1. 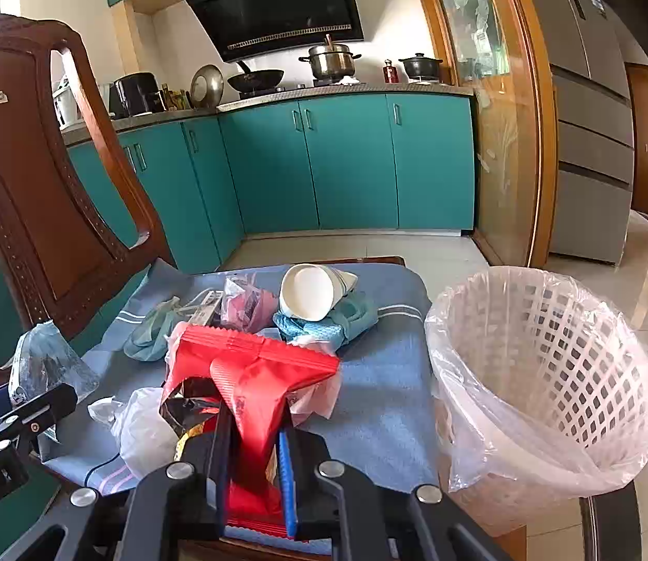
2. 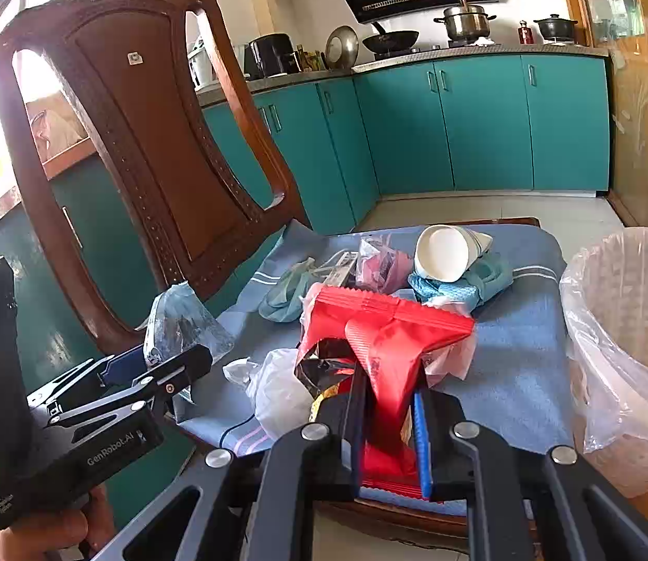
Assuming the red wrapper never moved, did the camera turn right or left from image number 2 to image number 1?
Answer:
Right
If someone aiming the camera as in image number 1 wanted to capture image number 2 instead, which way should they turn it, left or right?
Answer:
Left
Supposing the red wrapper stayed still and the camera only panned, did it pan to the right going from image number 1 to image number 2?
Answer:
No
